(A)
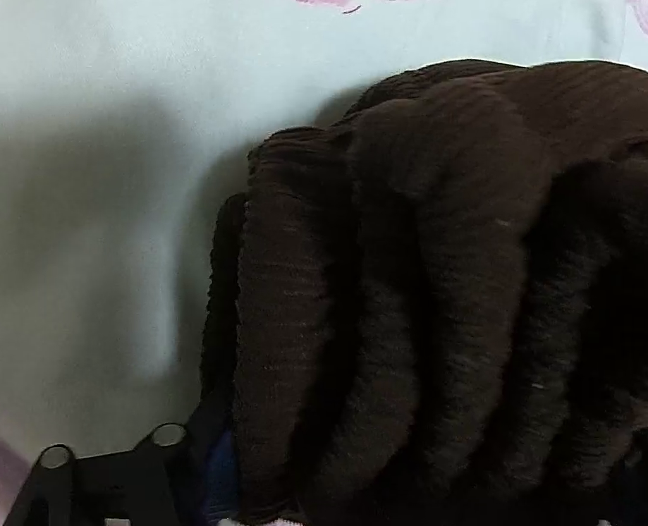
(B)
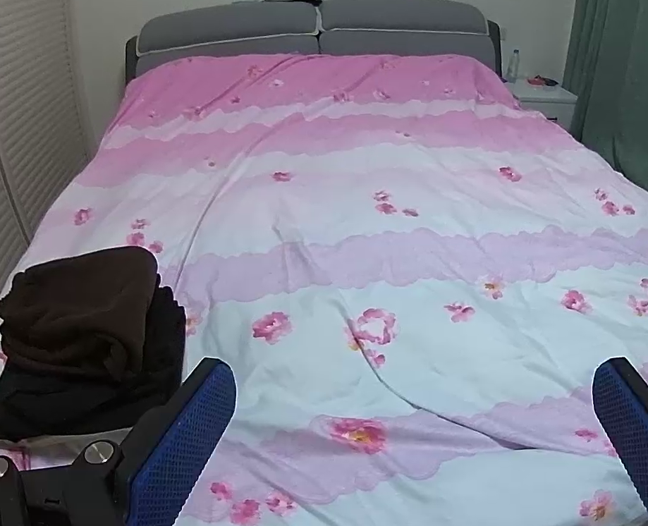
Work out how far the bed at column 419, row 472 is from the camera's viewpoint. Close to 50.4cm.
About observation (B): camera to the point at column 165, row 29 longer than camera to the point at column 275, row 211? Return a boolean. True
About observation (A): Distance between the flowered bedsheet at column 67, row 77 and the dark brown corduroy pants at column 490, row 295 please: Close to 10.9cm.
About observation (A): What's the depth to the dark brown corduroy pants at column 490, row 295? Its depth is about 6.0cm.
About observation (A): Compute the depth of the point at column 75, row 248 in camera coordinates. Estimated at 9.9cm.
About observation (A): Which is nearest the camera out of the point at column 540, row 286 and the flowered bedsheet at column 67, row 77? The point at column 540, row 286 sits closer.
